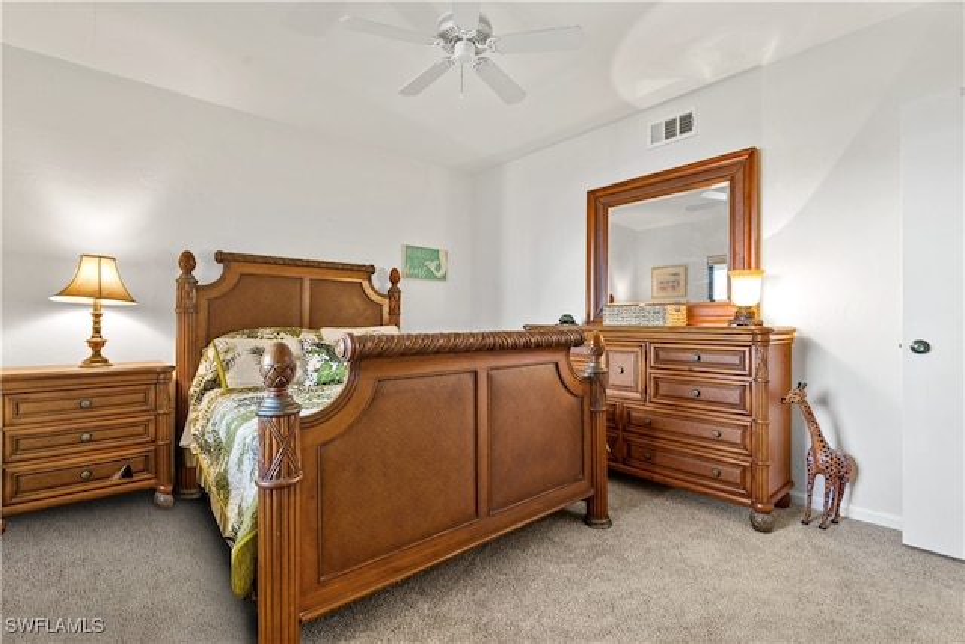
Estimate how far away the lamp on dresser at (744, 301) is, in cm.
259.8
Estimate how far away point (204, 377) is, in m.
2.775
